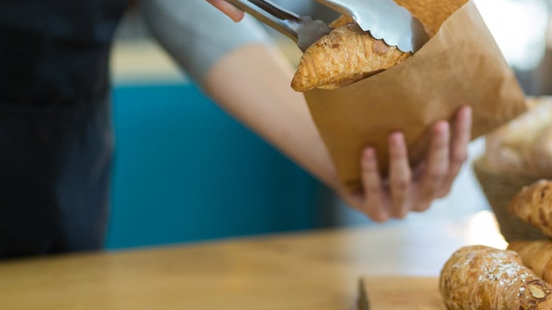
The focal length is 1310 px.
- How much distance lies between the brown paper bag at pixel 419,96 and point 504,87, point to point in mm? Answer in JSON.
- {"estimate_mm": 78}
- what is distance of the brown paper bag to the camera
Measure in mm. Answer in JSON.
- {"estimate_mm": 972}
- Tell me if point 361,105 is farther away than point 44,109. Answer in JSON.
- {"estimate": false}
- Distance, point 361,105 to point 454,68 in mm? Answer in JSON.
- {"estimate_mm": 74}
- Tell me the distance from the viewpoint to point 454,68. Measure in mm. Answer in JSON.
- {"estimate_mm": 964}
